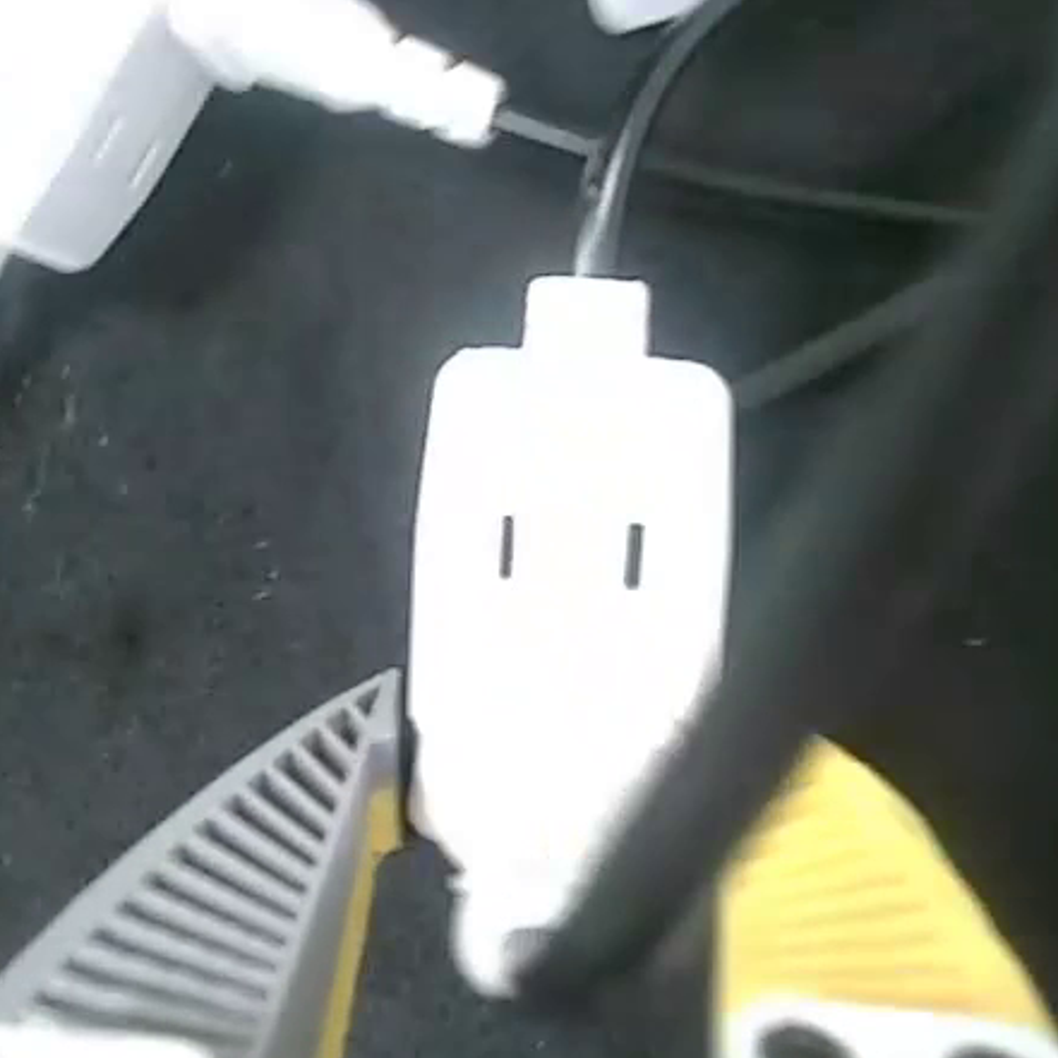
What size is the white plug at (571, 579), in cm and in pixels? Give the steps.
True size ≈ 6.5 cm
Edge pixels: (554, 923), (586, 278)
Size in pixels = √((586 - 554)² + (923 - 278)²) = 646 px
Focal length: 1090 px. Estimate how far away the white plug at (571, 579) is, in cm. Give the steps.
Depth = focal length · true size / size in pixels = 1090 · 6.5 / 646 = 11.0 cm
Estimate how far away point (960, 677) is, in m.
0.146
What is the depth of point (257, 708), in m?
0.153
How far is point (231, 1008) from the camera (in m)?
0.082
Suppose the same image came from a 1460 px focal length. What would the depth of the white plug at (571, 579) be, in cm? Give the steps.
Depth = focal length · true size / size in pixels = 1460 · 6.5 / 646 = 14.7 cm
